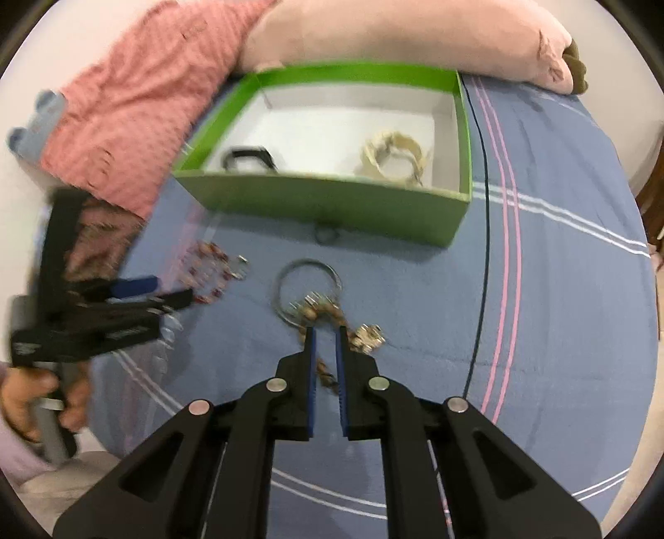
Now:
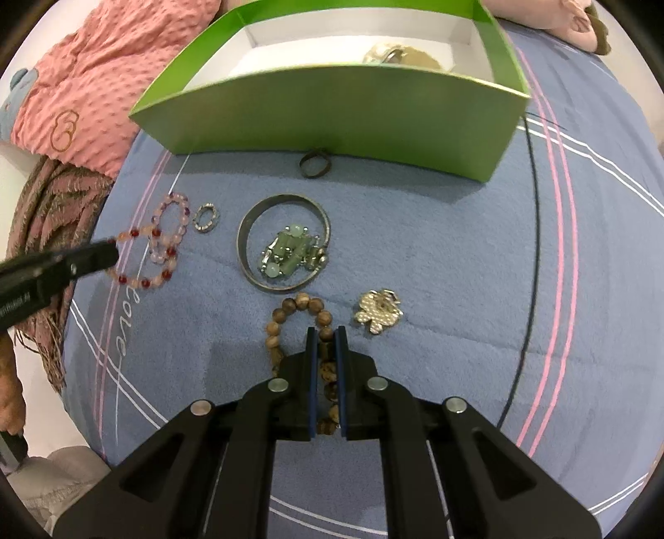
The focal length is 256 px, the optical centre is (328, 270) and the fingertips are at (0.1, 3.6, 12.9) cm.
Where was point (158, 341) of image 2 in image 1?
[202, 362]
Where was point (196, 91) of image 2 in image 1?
[232, 176]
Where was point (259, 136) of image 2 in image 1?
[283, 210]
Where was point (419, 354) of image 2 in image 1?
[398, 367]
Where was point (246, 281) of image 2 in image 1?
[278, 319]
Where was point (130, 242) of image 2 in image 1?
[173, 280]
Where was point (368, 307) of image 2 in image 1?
[361, 335]
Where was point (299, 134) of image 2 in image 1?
[312, 211]
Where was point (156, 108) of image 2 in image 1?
[197, 178]
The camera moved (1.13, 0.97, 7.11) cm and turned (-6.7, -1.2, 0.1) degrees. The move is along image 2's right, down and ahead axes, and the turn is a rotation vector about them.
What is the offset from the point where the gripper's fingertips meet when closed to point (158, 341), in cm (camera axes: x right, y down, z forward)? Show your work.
Match in image 1: (202, 362)
Lens distortion: too large to triangulate
Depth ≈ 16.1 cm
Right of the camera ≈ -13.2 cm
Down from the camera ≈ 5.6 cm
From the fingertips = (right, down, depth) - fingertips = (-13.2, 5.6, 16.1) - (0.1, 3.6, 12.9) = (-13.3, 2.0, 3.2) cm
If I closed now, would that point be between the fingertips? no
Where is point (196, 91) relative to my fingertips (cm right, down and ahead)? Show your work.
Match in image 1: (232, 176)
Lens distortion: too large to triangulate
Depth ≈ 11.2 cm
Right of the camera ≈ -8.1 cm
Down from the camera ≈ -11.0 cm
From the fingertips = (right, down, depth) - fingertips = (-8.1, -11.0, 11.2) - (0.1, 3.6, 12.9) = (-8.2, -14.6, -1.7) cm
If I closed now, would that point be between the fingertips? no
